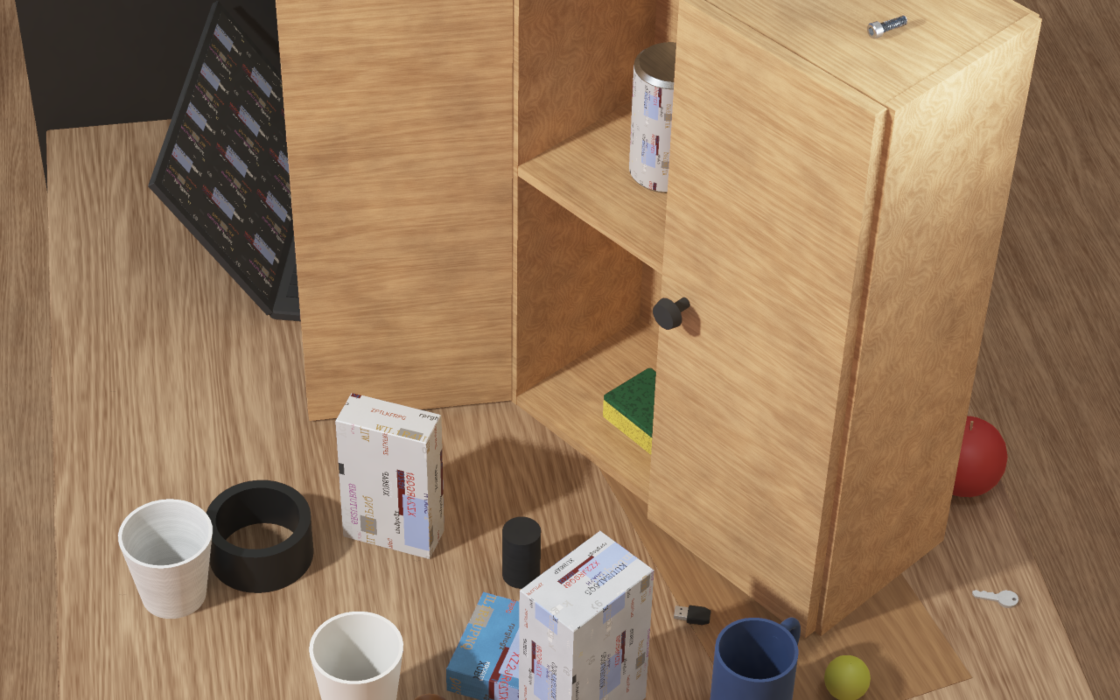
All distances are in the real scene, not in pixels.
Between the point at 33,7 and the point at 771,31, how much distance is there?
1038 millimetres

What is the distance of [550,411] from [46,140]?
70.8cm

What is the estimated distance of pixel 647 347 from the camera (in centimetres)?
237.4

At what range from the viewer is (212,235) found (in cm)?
235.7

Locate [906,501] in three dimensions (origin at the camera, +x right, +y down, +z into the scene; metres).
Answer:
(0.307, 0.134, 2.096)

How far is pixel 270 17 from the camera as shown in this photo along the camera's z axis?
2.583 m

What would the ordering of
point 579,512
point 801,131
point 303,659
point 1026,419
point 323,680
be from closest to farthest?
point 801,131 → point 323,680 → point 303,659 → point 579,512 → point 1026,419

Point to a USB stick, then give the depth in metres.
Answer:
[693, 614], 2.122 metres

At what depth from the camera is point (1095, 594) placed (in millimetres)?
3398

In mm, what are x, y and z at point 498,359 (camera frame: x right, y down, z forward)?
(-60, 9, 2286)

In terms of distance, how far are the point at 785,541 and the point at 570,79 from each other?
1.482ft

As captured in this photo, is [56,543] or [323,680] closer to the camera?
[323,680]

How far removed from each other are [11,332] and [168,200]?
153.2cm

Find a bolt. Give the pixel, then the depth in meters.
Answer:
(885,26), 1.779 meters

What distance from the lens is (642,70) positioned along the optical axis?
6.649 ft

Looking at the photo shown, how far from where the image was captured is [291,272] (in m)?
2.448

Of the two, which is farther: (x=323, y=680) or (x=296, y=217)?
(x=296, y=217)

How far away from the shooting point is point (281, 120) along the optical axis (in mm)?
2553

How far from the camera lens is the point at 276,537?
219.4cm
